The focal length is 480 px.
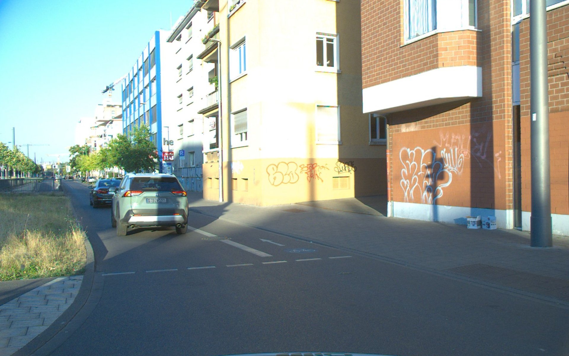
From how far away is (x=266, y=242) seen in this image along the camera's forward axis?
1138 centimetres

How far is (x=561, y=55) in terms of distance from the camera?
1054 cm

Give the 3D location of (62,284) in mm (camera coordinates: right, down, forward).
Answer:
(-3238, 1485, 6831)

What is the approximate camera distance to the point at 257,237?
40.5 feet

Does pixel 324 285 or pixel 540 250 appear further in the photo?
pixel 540 250

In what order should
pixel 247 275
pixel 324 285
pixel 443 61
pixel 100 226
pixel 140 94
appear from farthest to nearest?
pixel 140 94 → pixel 100 226 → pixel 443 61 → pixel 247 275 → pixel 324 285

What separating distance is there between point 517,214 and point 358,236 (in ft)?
13.1

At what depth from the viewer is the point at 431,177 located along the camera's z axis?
562 inches

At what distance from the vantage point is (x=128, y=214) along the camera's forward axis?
11.9 m

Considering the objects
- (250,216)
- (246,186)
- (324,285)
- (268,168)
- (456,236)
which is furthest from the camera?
(246,186)

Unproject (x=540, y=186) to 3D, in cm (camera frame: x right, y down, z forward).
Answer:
(496, 22, 946)

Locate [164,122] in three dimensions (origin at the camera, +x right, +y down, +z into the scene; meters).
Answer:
(-15.02, -6.04, 57.42)

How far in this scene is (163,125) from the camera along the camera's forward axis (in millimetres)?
57355

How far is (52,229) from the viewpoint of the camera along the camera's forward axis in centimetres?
1285

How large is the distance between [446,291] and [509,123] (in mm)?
6933

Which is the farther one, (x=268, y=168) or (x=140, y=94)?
(x=140, y=94)

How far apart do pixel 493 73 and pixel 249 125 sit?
1339cm

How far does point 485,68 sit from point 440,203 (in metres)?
3.82

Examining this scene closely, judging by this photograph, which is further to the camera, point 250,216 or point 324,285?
point 250,216

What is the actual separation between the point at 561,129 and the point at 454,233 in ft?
10.5

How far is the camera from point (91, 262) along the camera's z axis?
8.40 meters

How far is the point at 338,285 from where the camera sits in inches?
270

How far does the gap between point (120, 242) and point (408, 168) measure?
8.90 meters
